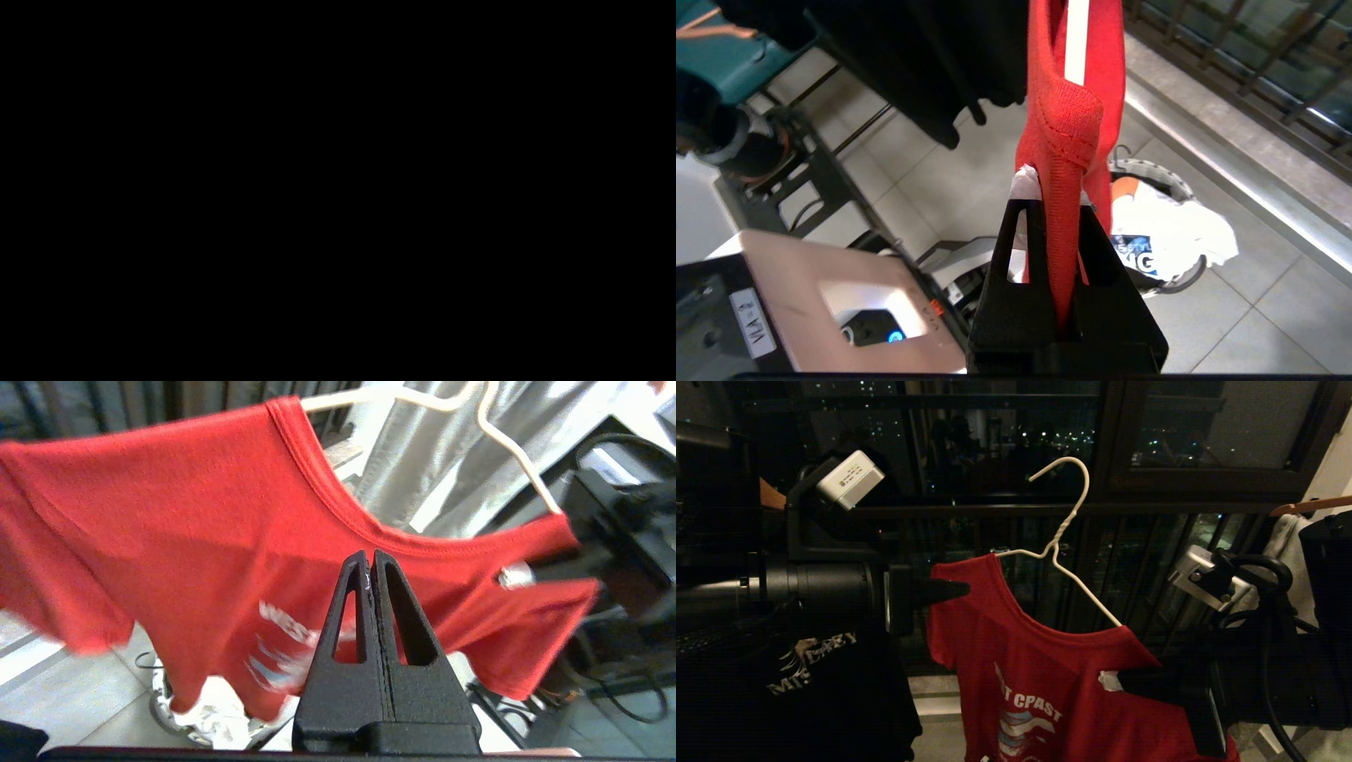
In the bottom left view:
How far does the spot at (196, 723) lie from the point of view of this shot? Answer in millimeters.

Close to 793 mm.

